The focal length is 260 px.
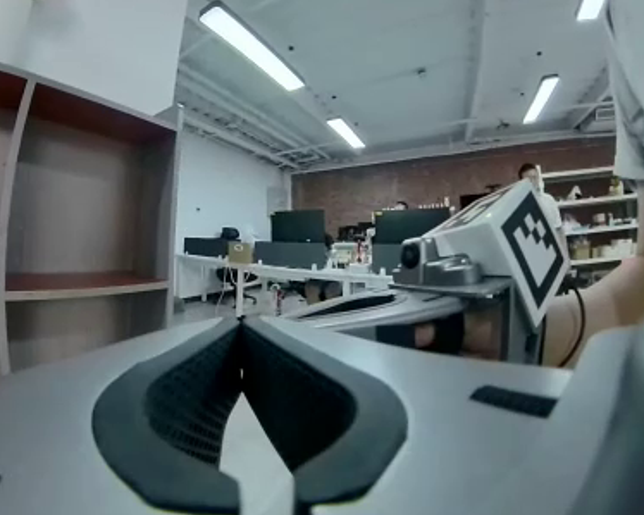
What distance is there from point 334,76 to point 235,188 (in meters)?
2.405

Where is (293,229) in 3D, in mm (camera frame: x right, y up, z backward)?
(-282, 276, -2647)

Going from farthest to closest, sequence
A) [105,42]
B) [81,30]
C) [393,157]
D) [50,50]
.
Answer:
[393,157], [105,42], [81,30], [50,50]

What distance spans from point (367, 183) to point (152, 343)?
495.7 centimetres

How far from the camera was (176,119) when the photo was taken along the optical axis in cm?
35.8

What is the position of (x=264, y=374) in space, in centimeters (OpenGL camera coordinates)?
(-2.1, -4.7, -10.1)

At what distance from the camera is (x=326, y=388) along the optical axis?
0.078m

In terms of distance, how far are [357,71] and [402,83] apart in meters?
0.639

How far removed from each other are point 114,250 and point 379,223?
2160 millimetres

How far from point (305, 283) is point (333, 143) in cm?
268.6

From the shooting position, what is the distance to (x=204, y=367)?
0.086 meters

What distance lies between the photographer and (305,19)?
5.394 feet

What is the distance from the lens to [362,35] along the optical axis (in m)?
1.908

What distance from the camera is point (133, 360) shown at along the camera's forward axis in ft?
0.226

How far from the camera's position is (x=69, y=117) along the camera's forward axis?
236 millimetres

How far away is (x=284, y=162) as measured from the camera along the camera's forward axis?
180.09 inches

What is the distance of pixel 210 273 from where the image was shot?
11.993 ft

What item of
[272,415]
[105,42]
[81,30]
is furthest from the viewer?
[105,42]

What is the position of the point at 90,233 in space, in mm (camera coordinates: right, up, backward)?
(-399, 24, -336)

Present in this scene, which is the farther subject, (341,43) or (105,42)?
(341,43)

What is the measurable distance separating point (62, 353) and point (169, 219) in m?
0.320

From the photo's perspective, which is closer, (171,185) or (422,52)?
(171,185)
